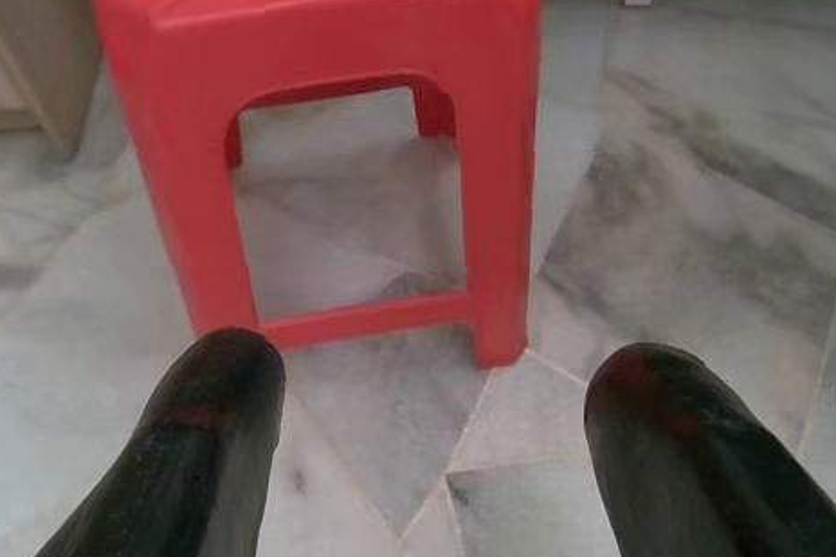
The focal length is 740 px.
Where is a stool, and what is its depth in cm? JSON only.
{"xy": [327, 13], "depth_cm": 41.4}
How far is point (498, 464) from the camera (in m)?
0.751
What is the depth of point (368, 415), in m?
0.779
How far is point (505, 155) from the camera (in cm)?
53.6
